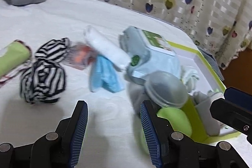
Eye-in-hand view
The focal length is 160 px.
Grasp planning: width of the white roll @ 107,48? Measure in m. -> 0.029m
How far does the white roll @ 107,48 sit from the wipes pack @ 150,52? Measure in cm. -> 7.3cm
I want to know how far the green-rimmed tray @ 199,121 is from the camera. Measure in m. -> 0.226m
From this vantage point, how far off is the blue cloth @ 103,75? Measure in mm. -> 239mm
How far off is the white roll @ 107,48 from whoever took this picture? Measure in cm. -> 26.8cm
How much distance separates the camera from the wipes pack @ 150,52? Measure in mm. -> 274mm
